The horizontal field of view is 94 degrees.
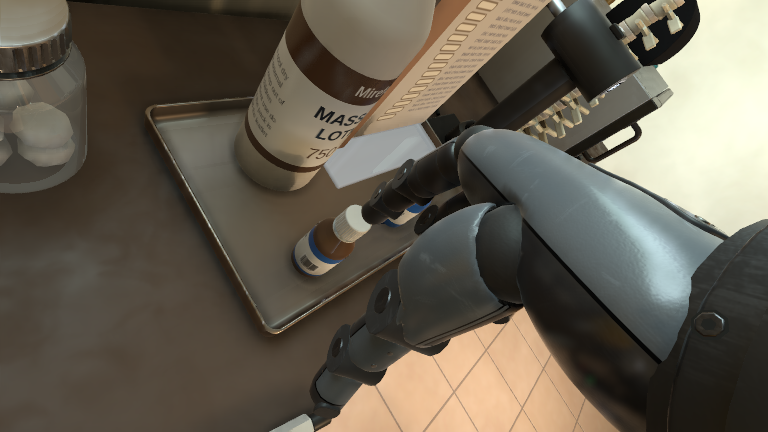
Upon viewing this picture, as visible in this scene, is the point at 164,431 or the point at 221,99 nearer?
the point at 164,431

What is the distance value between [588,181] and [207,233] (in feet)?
0.846

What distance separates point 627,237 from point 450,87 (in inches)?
15.70

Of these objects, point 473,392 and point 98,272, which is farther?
point 473,392

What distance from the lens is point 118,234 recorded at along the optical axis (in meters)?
0.243

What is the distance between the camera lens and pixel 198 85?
0.331 meters

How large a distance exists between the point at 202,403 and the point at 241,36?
1.159 ft

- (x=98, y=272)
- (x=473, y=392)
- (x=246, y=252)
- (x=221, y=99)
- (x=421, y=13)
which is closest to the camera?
(x=421, y=13)

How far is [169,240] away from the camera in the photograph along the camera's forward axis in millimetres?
259

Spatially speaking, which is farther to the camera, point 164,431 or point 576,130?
point 576,130

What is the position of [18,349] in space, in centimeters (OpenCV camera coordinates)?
(-19.5, 7.1, 19.3)

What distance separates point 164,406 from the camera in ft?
0.714

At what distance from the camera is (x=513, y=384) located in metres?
1.711

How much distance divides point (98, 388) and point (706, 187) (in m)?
2.525

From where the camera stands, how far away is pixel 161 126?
0.952ft

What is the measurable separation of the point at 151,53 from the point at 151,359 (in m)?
0.257

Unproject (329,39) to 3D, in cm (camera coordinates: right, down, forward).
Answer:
(-3.1, -10.0, 20.4)

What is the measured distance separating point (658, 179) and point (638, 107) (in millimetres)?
1855

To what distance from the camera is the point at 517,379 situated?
1742 mm

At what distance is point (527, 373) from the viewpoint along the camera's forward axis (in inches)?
70.93

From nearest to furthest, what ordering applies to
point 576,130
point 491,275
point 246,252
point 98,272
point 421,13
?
1. point 491,275
2. point 421,13
3. point 98,272
4. point 246,252
5. point 576,130

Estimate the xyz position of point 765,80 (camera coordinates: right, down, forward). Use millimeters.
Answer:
(1742, -619, 1650)

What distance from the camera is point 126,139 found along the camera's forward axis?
273 mm
